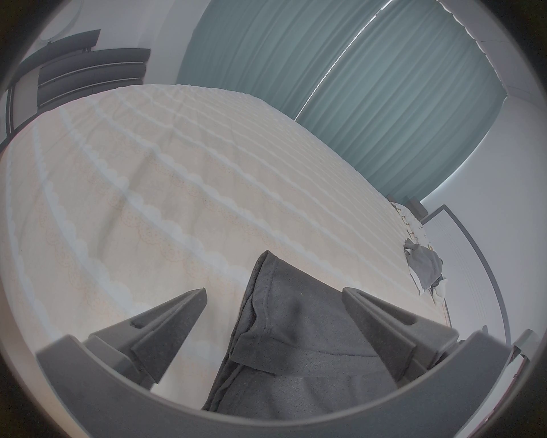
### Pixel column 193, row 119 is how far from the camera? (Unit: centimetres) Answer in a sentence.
Looking through the camera, pixel column 193, row 119 is about 27.8 cm away.

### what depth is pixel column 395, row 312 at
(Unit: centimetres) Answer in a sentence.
The distance between the lens and pixel column 395, row 312 is 4.9 cm.

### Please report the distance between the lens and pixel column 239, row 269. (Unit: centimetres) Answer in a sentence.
Seen from the camera, pixel column 239, row 269 lies at a depth of 14.5 cm.

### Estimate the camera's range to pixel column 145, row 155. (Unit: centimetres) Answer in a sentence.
The range from the camera to pixel column 145, row 155 is 15.6 cm.

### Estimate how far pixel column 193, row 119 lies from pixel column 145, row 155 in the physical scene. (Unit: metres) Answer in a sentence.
The distance separating pixel column 145, row 155 and pixel column 193, row 119 is roughly 0.189 m.

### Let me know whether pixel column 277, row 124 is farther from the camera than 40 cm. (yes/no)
Yes.

